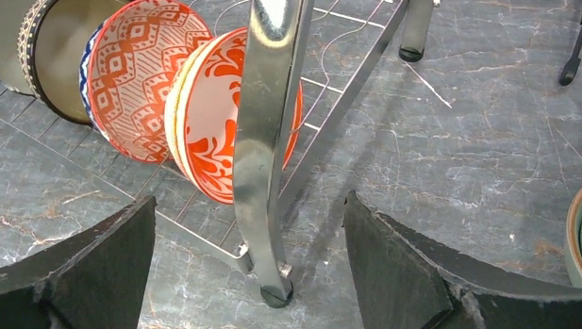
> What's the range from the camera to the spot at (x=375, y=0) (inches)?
18 in.
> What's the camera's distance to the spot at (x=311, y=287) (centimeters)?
29 cm.
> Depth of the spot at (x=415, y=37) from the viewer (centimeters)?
38 cm.
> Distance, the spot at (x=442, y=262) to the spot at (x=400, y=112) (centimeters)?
30 cm.
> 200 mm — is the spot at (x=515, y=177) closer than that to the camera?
No.
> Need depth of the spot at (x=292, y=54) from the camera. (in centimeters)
14 cm.
